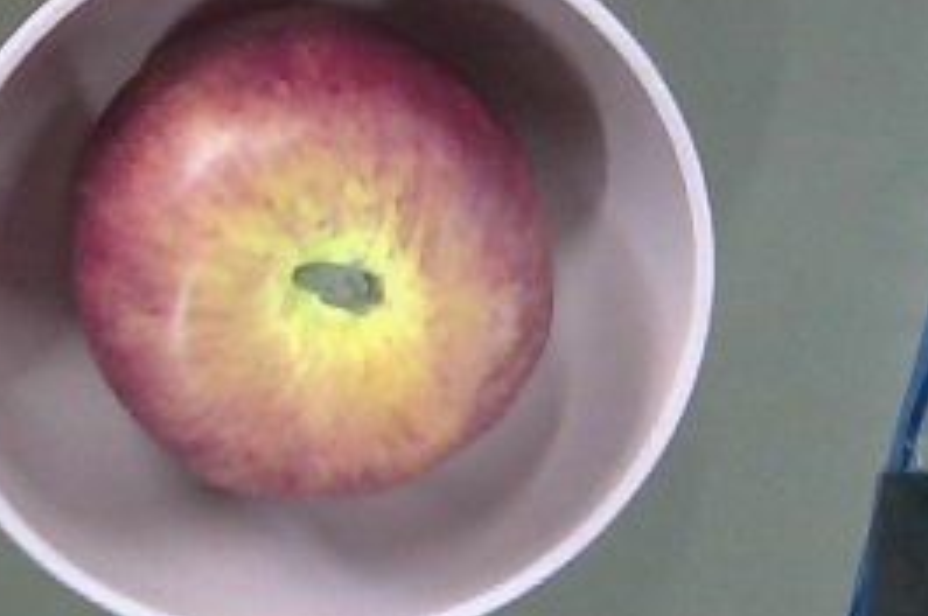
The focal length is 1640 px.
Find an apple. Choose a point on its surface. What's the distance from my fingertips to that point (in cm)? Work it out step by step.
Where the fingertips would meet: pixel (370, 528), depth ≈ 15.9 cm
Apple: pixel (313, 243), depth ≈ 22.7 cm
Forward = object depth - fingertip depth = 22.7 - 15.9 = 6.8 cm
Right of the fingertips ≈ -0.3 cm
Down from the fingertips ≈ -2.3 cm
Total distance = √(forward² + right² + down²) = √(6.8² + (-0.3)² + (-2.3)²) = 7.2 cm
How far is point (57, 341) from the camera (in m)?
0.278
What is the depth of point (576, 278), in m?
0.276
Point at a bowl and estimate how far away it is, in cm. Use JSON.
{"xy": [260, 575], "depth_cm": 26.7}
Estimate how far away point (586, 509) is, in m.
0.257
